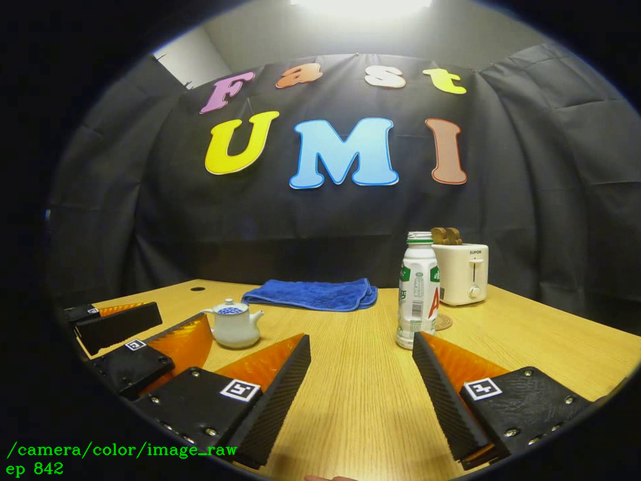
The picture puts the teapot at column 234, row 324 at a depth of 277 millimeters.
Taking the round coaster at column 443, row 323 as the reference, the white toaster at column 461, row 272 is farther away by 59 millimeters.
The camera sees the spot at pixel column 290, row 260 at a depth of 676 millimeters.
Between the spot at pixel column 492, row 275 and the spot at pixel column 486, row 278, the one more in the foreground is the spot at pixel column 486, row 278.
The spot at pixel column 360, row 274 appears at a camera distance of 638 millimeters.
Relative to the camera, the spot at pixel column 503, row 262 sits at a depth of 537 millimeters.
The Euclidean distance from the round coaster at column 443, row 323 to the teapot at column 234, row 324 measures 370 millimeters.
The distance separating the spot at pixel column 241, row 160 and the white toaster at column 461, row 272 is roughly 792 millimeters.
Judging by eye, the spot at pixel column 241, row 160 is 694 millimeters from the camera.
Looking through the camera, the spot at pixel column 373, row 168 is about 612 millimeters away.
